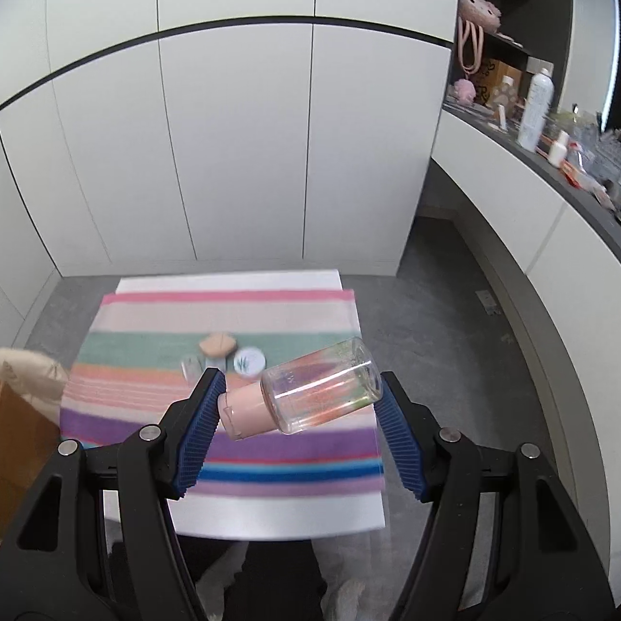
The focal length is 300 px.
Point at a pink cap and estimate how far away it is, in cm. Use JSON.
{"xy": [250, 410], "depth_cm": 10.0}
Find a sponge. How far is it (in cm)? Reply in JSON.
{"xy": [218, 345], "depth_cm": 50.5}
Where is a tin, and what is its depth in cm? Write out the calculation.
Location: (248, 361)
Opposite edges: (232, 362), (266, 362)
Size in the image = 266 - 232 = 34 px
Physical size ~ 5.9 cm
Depth = focal length * physical size / size in the image = 300 * 5.9 / 34 = 52.1 cm
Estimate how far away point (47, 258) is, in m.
1.151
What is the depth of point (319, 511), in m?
0.350
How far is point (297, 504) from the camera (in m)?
0.356
